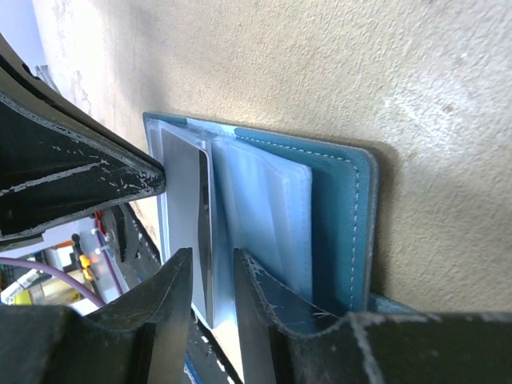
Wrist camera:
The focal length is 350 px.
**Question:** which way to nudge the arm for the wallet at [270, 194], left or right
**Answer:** Measured against the claw, the wallet at [270, 194] lies right.

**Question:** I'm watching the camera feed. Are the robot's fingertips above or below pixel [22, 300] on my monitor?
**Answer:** The robot's fingertips appear above pixel [22, 300] in the picture.

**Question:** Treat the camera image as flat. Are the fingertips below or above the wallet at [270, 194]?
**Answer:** The fingertips appear below the wallet at [270, 194] in the camera image.

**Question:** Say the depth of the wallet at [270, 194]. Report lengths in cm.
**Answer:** The wallet at [270, 194] is at a depth of 11.1 centimeters.

